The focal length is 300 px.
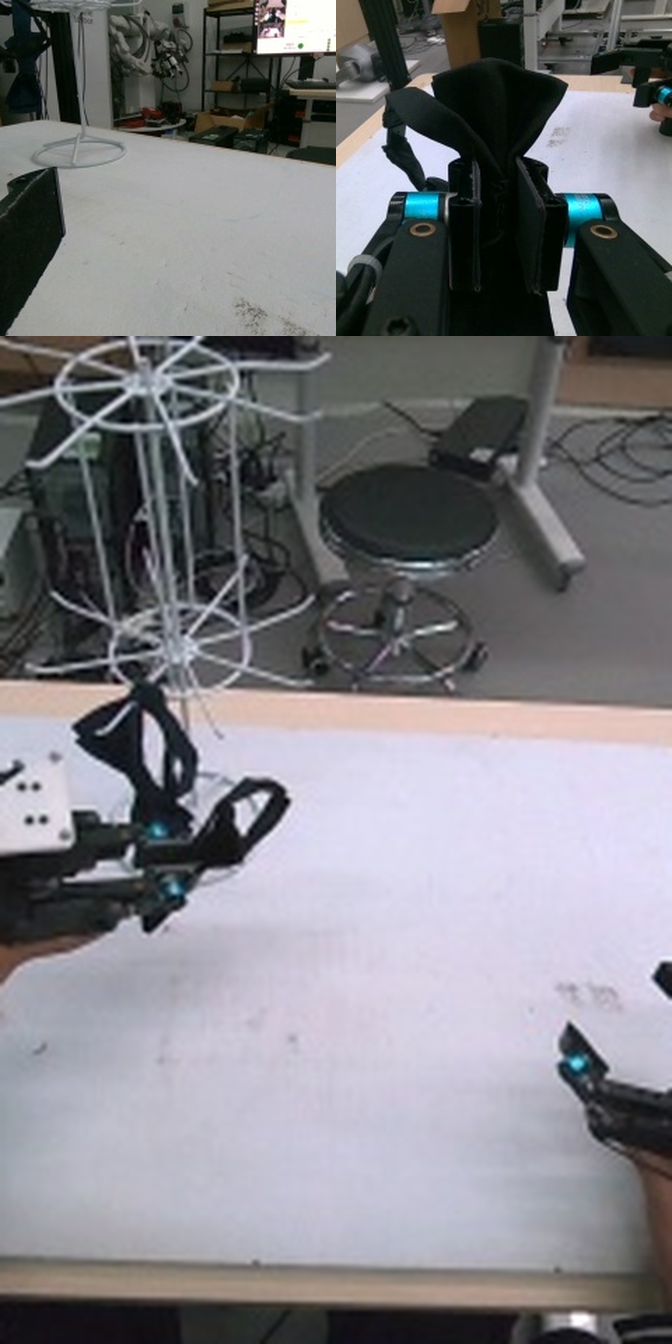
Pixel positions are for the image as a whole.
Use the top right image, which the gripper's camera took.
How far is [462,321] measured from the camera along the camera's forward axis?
87mm

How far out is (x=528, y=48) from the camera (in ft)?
6.570

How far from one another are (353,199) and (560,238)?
0.358 meters

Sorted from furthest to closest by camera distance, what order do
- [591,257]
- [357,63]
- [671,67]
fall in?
[357,63]
[671,67]
[591,257]

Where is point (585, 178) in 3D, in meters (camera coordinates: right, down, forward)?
(0.094, 0.012, 0.370)

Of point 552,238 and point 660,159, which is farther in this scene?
point 660,159

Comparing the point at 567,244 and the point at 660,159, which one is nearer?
the point at 567,244

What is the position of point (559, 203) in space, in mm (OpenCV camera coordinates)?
(13, 9, 75)

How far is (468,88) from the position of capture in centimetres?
8.7

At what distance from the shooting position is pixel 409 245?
0.061 metres

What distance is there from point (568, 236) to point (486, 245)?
0.026 meters

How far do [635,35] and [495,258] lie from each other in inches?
103.03

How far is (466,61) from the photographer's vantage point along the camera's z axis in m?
2.211

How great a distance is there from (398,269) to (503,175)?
4.4cm

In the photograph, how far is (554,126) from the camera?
460 mm

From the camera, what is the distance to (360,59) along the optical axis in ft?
6.771

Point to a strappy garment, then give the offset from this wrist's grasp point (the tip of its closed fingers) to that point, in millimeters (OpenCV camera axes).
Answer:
(499, 105), offset (3, -25, -26)

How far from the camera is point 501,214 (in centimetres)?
9.1
